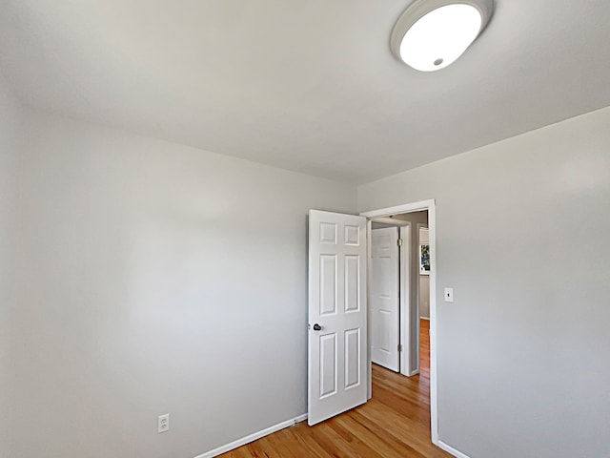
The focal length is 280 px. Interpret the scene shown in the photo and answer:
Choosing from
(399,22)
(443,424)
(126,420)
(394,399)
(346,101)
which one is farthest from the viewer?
(394,399)

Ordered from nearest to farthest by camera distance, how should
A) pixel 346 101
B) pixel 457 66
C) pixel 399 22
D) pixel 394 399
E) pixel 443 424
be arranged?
pixel 399 22 < pixel 457 66 < pixel 346 101 < pixel 443 424 < pixel 394 399

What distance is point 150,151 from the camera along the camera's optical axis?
79.7 inches

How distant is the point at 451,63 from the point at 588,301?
155 cm

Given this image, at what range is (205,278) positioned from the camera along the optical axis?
7.22 ft

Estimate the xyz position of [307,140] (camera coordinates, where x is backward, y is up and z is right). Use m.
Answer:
(-2.07, 0.65, 0.02)

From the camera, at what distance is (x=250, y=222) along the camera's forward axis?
2455 mm

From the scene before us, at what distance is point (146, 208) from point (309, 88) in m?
1.39

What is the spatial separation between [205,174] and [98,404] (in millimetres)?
1685

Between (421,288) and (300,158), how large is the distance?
18.4ft

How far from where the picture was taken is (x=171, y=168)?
2105 mm

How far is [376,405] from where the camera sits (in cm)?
293

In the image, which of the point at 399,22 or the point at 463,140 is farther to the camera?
the point at 463,140

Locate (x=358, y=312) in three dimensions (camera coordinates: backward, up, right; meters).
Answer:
(-2.96, -0.88, 0.57)

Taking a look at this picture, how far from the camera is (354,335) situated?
2914mm

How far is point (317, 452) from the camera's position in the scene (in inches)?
86.7

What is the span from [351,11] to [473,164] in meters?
1.69

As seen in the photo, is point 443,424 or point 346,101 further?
point 443,424

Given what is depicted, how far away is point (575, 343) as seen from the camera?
1645 mm

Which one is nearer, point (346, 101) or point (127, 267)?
point (346, 101)

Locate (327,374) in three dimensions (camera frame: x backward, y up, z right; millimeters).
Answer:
(-2689, -1384, 213)

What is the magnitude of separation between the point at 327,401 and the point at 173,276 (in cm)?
183

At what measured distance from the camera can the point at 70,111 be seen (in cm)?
169
